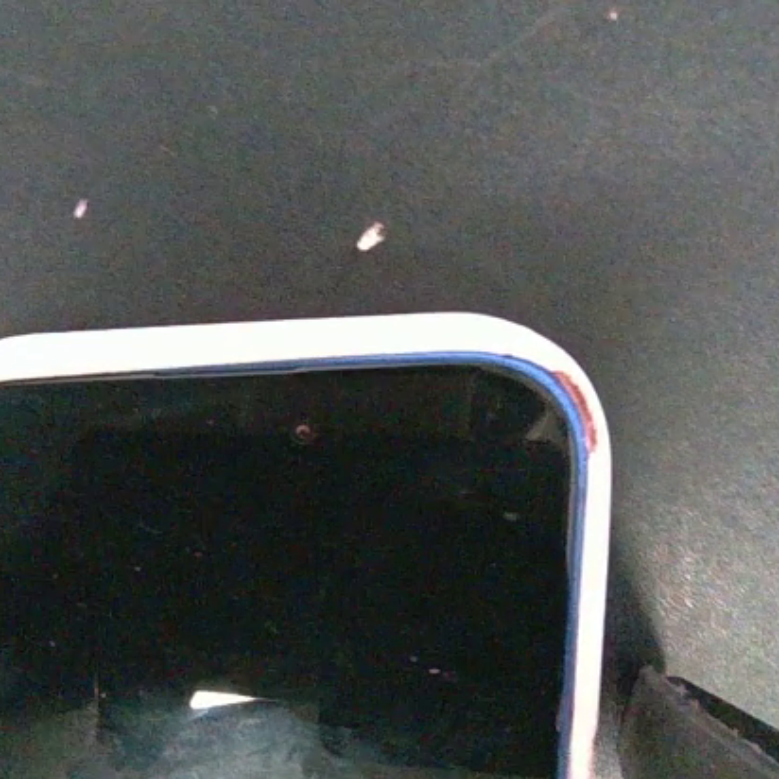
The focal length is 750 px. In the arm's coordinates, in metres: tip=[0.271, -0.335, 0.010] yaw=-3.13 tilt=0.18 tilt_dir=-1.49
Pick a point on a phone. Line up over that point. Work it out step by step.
Phone: at (246, 605)
Going straight down, the gripper lands at: (289, 715)
Offset right in the picture ≈ -0.005 m
Offset up in the picture ≈ 0.017 m
Picture right, in the arm's axes = (cos(yaw), sin(yaw)) = (cos(-3.13), sin(-3.13)) = (-1.000, -0.012)
Picture up, in the arm's axes = (-sin(yaw), cos(yaw)) = (0.012, -1.000)
Move = offset right × picture right + offset up × picture up = -0.005 × (-1.000, -0.012) + 0.017 × (0.012, -1.000) = (0.005, -0.017) m
New position = tip + move = (0.271, -0.335) + (0.005, -0.017) = (0.276, -0.352) m
Length of the move = √(0.005² + (-0.017)²) = 0.018 m
Already lined up (within 0.02 m)? 0.018 < 0.02, so yes
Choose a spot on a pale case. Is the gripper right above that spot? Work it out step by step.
Pale case: at (227, 341)
Going straight down, the gripper lands at: (289, 715)
Offset right in the picture ≈ -0.006 m
Offset up in the picture ≈ 0.047 m
Picture right, in the arm's axes = (cos(yaw), sin(yaw)) = (cos(-3.13), sin(-3.13)) = (-1.000, -0.012)
Picture up, in the arm's axes = (-sin(yaw), cos(yaw)) = (0.012, -1.000)
Move = offset right × picture right + offset up × picture up = -0.006 × (-1.000, -0.012) + 0.047 × (0.012, -1.000) = (0.007, -0.047) m
New position = tip + move = (0.271, -0.335) + (0.007, -0.047) = (0.278, -0.382) m
Length of the move = √(0.007² + (-0.047)²) = 0.048 m
Lined up (within 0.02 m)? 0.048 ≥ 0.02, so no
